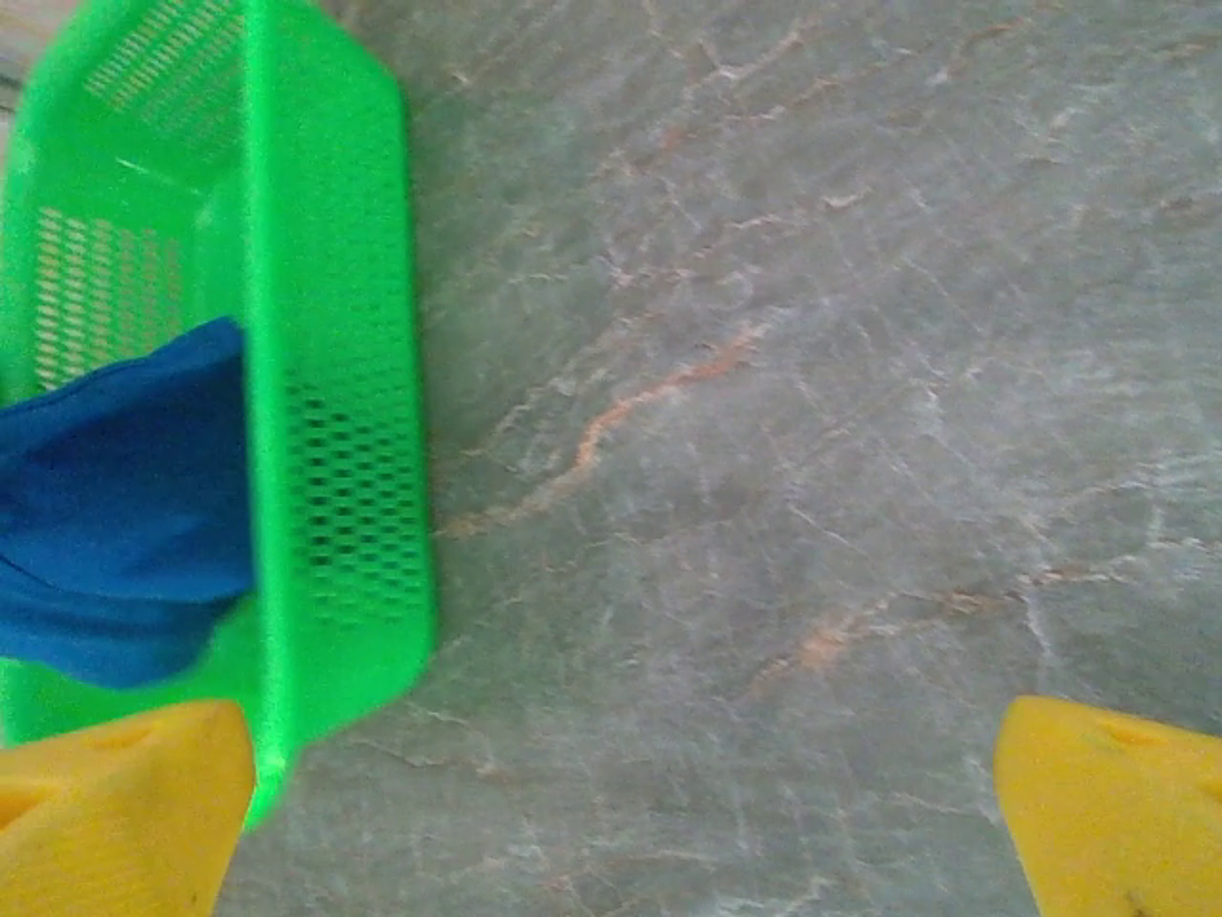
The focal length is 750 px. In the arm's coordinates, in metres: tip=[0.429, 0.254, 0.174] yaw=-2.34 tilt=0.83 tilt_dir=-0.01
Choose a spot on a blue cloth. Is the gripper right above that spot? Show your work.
Blue cloth: pixel (125, 507)
Where the gripper would land: (936, 621)
Offset right in the image ≈ -0.272 m
Offset up in the image ≈ 0.036 m
Image right, in the arm's axes = (cos(yaw), sin(yaw)) = (cos(-2.34), sin(-2.34)) = (-0.696, -0.718)
Image up, in the arm's axes = (-sin(yaw), cos(yaw)) = (0.718, -0.696)
Move = offset right × image right + offset up × image up = -0.272 × (-0.696, -0.718) + 0.036 × (0.718, -0.696) = (0.215, 0.170) m
Target = tip + move = (0.429, 0.254) + (0.215, 0.170) = (0.644, 0.424) m
Distance to move = √(0.215² + 0.170²) = 0.274 m
Lined up (within 0.02 m)? 0.274 ≥ 0.02, so no
